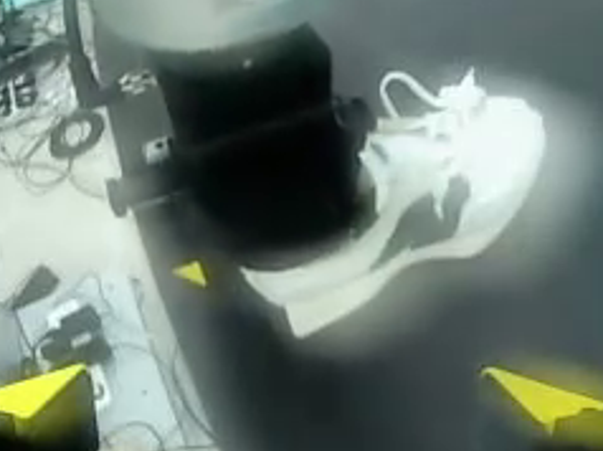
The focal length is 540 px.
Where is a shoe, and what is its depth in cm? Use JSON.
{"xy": [452, 171], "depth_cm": 38.7}
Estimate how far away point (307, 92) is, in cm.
21.9
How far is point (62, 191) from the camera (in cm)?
153.4
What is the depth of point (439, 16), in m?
0.59
